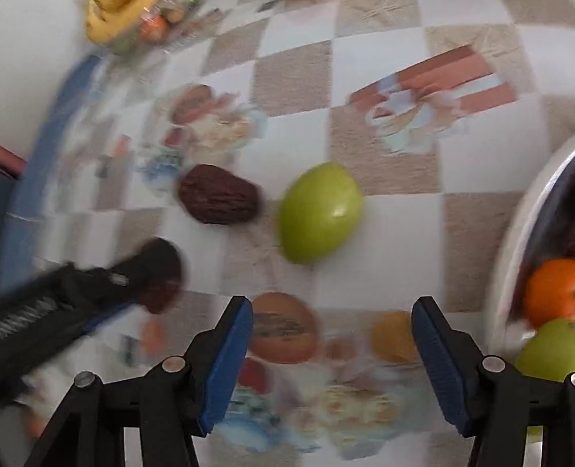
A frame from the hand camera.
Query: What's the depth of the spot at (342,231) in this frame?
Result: Close to 14.4 centimeters.
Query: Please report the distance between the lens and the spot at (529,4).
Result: The depth is 13.4 centimeters.
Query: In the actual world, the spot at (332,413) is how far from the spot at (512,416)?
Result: Estimated: 11.0 centimeters.
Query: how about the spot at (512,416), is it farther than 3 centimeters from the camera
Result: yes
